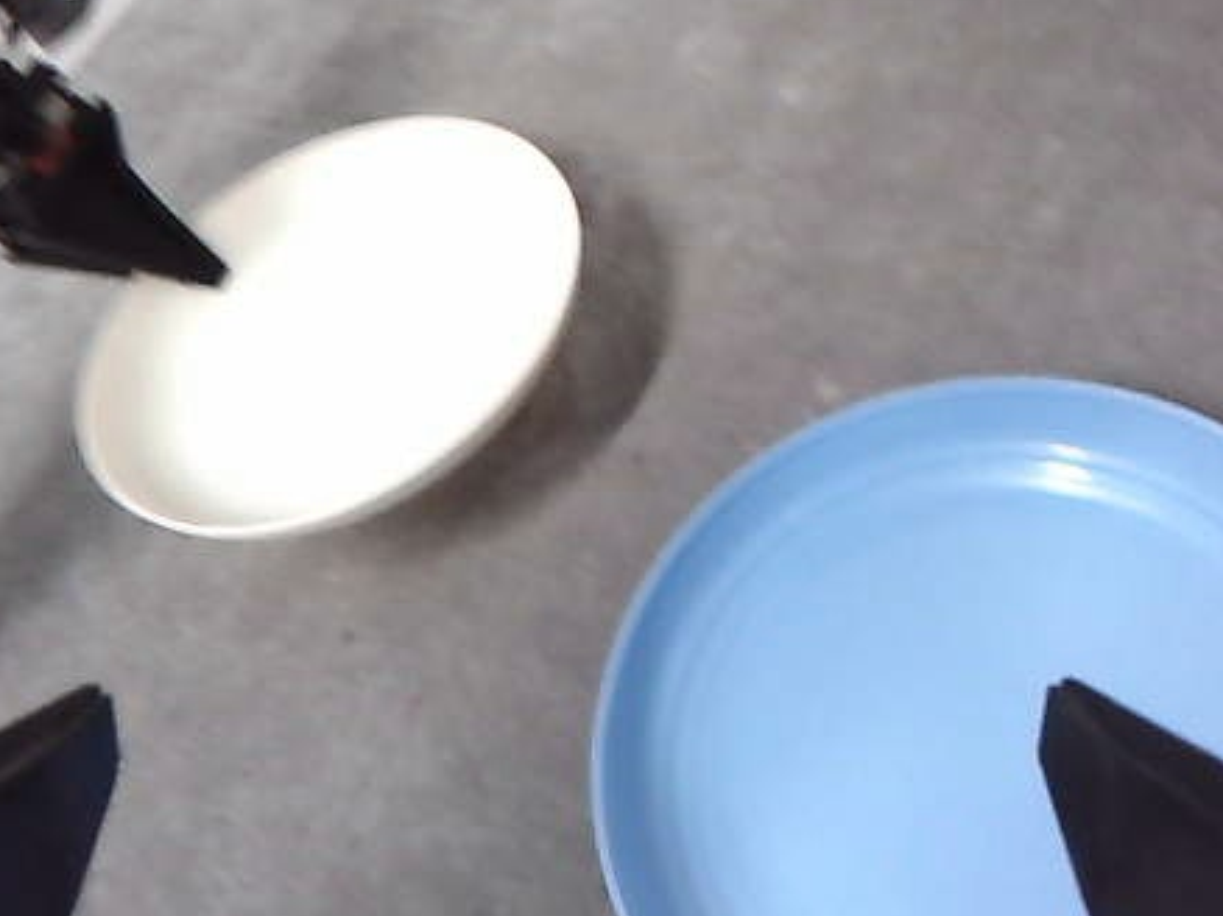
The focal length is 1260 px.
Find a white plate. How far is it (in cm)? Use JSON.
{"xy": [403, 249], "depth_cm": 50.8}
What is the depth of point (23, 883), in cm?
10.6
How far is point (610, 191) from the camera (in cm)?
50.7
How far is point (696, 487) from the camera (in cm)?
40.9
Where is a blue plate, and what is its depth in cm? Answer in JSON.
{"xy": [839, 872], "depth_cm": 32.3}
